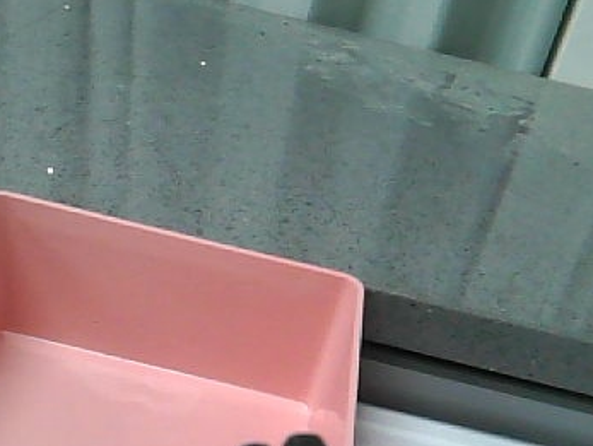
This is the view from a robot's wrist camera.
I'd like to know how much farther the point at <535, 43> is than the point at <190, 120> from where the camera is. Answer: Just about 40.6 cm.
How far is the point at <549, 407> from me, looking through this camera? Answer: Roughly 56.2 cm from the viewpoint.
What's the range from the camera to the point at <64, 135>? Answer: Looks like 63.9 cm.
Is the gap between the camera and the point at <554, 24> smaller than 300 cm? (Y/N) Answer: Y
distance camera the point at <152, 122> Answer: 70.3 cm from the camera.
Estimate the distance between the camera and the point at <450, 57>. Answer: It's about 112.6 cm away.
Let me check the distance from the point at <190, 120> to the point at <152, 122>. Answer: 3.6 cm or so.
